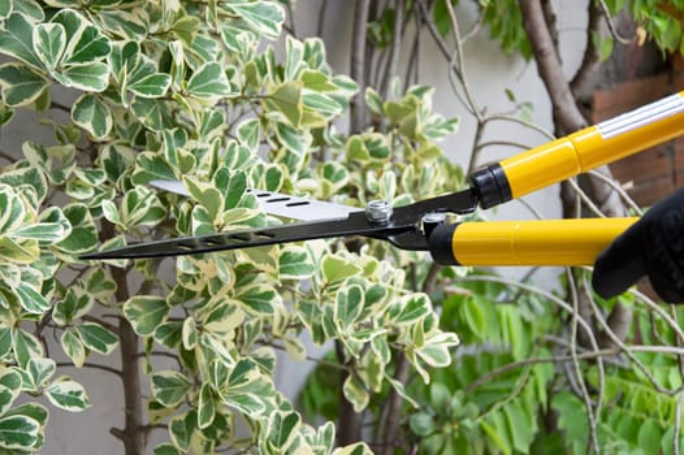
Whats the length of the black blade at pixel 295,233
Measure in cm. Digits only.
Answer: 28.7
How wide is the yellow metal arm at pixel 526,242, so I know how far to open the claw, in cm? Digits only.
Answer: 2.7
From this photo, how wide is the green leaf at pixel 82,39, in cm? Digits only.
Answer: 3.9
